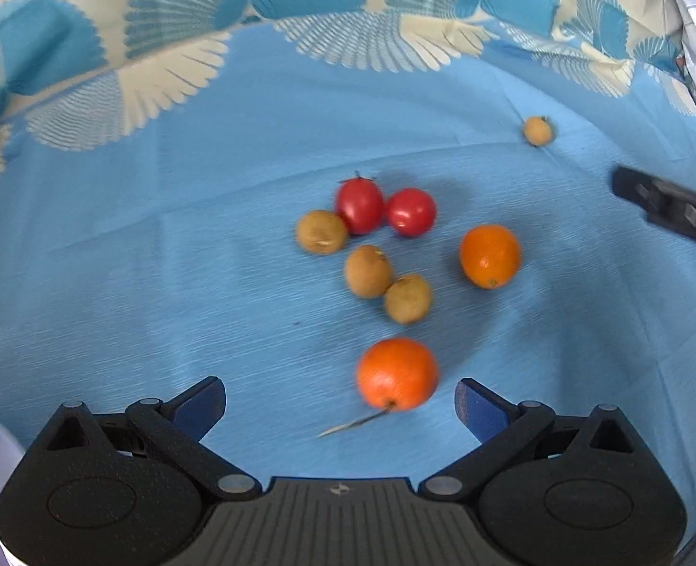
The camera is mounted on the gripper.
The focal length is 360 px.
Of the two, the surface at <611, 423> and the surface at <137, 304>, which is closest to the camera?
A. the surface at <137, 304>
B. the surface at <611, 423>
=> B
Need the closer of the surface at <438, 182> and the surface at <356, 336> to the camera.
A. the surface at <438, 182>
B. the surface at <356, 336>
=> B
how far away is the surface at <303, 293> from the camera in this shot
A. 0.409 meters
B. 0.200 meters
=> B
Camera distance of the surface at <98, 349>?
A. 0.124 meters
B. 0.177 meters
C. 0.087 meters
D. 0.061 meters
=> B
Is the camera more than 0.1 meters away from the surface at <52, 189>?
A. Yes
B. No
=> A
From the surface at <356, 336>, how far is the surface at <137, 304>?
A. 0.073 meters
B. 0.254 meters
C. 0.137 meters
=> C
